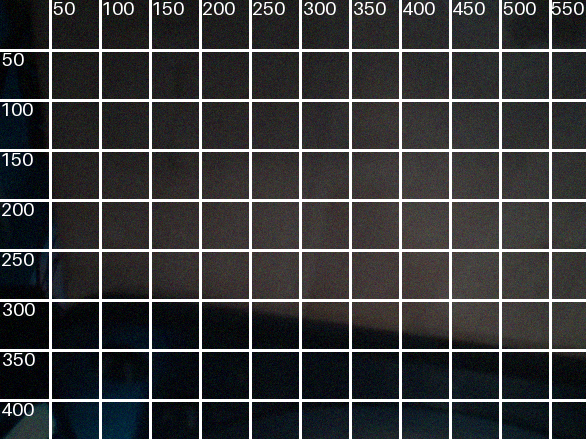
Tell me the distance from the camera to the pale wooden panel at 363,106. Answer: 0.100 metres.
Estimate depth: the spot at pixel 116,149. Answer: 0.107 metres.
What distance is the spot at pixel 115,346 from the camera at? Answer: 0.133 metres.
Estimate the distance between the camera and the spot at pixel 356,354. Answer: 0.127 metres.
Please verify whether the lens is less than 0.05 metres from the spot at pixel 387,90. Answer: Nope.
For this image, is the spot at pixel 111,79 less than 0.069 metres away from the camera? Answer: Nope.
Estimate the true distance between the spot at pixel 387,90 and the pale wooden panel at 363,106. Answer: 0.004 metres.
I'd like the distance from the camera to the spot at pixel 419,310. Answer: 0.127 metres.
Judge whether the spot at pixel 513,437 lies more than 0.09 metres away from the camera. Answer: Yep.
